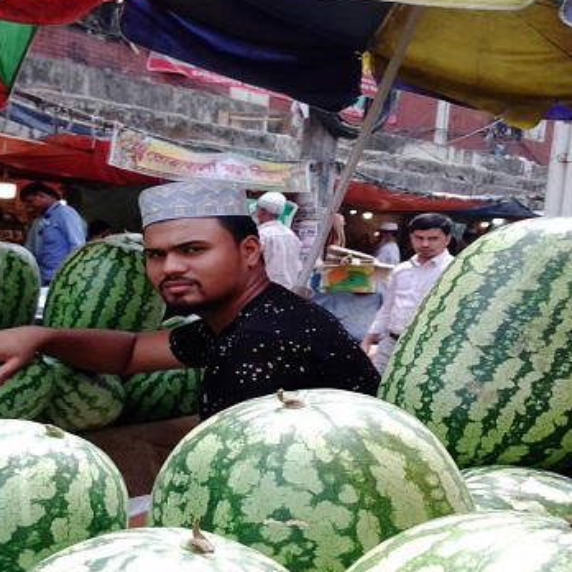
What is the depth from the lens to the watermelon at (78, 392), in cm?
388.7
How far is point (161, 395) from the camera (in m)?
4.285
